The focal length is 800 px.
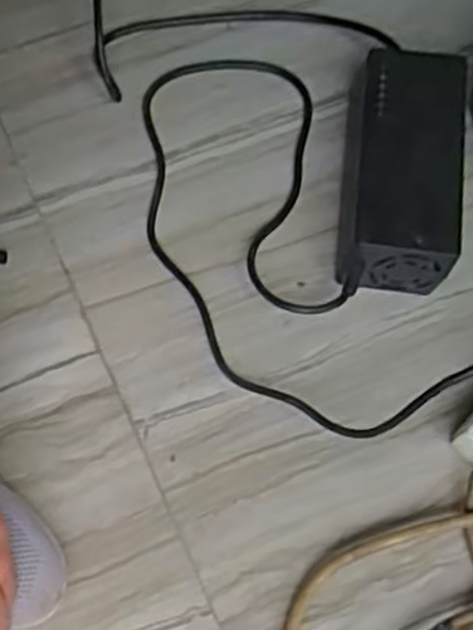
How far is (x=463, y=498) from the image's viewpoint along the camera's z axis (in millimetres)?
553

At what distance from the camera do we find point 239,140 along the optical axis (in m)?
0.668

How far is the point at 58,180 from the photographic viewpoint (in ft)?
2.061

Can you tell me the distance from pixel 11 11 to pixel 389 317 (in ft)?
1.330

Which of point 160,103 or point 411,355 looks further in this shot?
point 160,103

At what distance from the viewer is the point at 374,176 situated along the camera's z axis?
1.979 feet

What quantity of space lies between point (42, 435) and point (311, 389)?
193mm

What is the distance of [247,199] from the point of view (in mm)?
644

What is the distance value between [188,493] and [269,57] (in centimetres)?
37.6

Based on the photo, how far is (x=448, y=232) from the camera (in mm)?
579

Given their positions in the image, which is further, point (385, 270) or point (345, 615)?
point (385, 270)

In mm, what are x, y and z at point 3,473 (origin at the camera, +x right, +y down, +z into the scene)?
(-158, 107, 519)

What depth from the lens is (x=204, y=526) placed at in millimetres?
527

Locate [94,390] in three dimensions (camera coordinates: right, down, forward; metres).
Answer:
(-0.100, 0.053, 0.556)

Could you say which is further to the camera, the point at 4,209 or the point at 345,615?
the point at 4,209

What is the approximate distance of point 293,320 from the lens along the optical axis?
604 mm

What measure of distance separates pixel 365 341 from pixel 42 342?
235mm

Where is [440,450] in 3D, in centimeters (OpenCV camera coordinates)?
(14.0, 9.6, 57.2)

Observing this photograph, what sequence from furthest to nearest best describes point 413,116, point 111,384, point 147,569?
point 413,116, point 111,384, point 147,569

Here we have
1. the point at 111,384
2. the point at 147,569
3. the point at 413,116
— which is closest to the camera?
the point at 147,569

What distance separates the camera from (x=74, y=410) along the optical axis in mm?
549

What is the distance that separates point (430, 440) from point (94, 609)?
261 millimetres

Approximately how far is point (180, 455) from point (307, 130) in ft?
0.943
